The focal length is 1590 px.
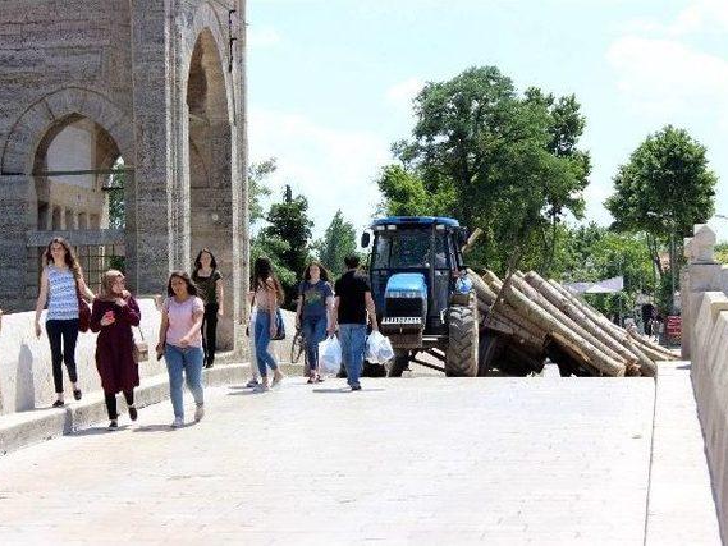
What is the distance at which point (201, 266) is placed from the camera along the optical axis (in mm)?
20005

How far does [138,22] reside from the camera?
31.0 m

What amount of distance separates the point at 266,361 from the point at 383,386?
1827 mm

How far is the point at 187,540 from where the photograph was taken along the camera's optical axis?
28.5 ft

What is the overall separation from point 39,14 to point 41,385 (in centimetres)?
1791

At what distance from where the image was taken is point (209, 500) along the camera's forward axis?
10.2 m

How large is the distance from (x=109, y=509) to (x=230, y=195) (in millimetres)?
26592

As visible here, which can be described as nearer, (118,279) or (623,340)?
(118,279)

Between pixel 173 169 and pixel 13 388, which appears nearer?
pixel 13 388

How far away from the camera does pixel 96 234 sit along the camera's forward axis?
32.0 m

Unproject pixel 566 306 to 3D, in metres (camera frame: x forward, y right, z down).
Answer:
(28.66, 3.64, 0.60)

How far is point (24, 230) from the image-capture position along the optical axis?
3186cm

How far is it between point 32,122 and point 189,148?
18.6ft

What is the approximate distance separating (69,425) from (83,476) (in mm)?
3180

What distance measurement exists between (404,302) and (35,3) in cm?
1139

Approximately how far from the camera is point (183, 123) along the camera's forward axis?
31575mm

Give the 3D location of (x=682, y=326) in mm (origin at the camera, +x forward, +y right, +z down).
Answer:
(21851, 4375, 738)

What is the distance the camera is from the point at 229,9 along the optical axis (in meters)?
36.0

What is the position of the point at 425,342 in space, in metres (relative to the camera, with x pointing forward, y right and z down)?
(25.52, 0.99, 1.11)

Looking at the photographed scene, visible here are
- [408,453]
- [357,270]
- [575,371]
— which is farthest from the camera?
[575,371]

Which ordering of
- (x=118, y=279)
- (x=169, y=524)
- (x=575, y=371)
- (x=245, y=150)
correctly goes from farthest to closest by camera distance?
(x=245, y=150) > (x=575, y=371) > (x=118, y=279) > (x=169, y=524)

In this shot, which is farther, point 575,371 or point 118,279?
point 575,371

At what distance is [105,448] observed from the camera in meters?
13.5
